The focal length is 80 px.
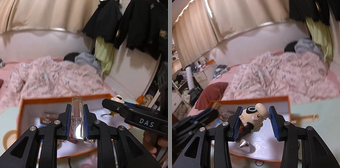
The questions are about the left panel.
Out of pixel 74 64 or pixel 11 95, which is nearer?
pixel 11 95

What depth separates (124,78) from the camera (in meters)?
0.859

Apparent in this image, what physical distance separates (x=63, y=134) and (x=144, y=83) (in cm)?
85.4

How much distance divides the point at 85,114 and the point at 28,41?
1.376 metres

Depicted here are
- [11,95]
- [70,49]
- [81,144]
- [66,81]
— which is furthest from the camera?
[70,49]

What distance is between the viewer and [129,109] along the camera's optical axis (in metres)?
0.100

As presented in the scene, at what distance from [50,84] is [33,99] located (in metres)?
0.490

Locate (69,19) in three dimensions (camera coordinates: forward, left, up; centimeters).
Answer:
(95.0, 19.5, 104.7)

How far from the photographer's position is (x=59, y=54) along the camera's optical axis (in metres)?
1.265

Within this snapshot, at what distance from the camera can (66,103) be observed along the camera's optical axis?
18.5cm

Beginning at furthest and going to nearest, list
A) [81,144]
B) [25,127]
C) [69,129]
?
[81,144] > [25,127] > [69,129]

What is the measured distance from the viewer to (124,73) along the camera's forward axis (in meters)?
0.858

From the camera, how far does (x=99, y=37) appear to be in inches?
38.20

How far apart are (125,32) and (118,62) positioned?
0.405 metres

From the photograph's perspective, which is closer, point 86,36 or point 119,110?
point 119,110

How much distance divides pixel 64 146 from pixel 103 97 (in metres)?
0.171

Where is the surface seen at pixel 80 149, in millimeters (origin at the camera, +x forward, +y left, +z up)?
(131, 4, -141)

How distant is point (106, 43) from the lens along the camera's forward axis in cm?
91.9

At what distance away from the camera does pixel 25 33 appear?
0.796m

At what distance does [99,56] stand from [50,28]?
34.20 inches

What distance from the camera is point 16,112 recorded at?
0.156 m

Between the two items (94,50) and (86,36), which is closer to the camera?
(86,36)

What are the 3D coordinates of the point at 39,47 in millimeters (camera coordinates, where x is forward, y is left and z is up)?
(1048, 696, 600)
